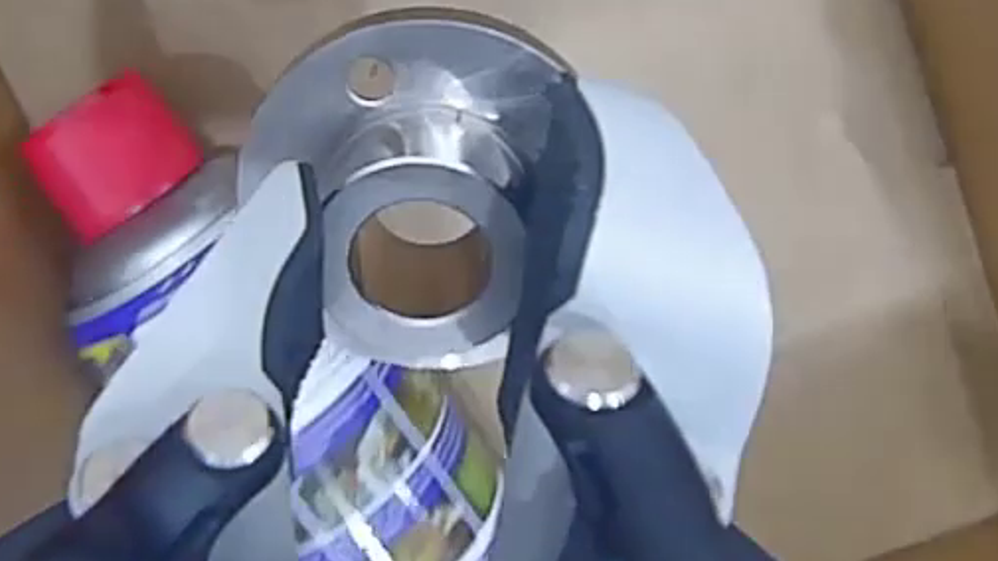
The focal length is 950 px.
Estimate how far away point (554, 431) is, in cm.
8.4
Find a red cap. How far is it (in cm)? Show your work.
Location: (115, 151)
Opposite edges: (50, 198), (170, 110)
Size in the image = √((170 − 50)² + (198 − 110)²) = 149 px
Real size ≈ 3.2 cm
Depth = focal length × real size ÷ size in the image = 950 × 3.2 ÷ 149 = 20.4 cm
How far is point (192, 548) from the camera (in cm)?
8.1
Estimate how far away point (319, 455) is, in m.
0.200
